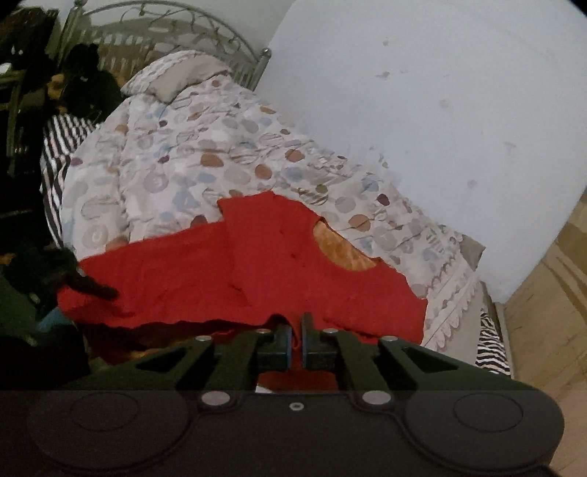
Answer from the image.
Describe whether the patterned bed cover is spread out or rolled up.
The patterned bed cover is spread out over the bed.
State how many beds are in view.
One bed
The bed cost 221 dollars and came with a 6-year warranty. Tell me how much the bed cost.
The bed cost 221 dollars.
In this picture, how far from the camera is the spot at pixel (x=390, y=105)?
139 centimeters
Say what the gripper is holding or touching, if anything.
The gripper appears to be holding a piece of red fabric.
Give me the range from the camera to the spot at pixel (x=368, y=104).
145 centimeters
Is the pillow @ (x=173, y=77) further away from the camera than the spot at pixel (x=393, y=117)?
Nope
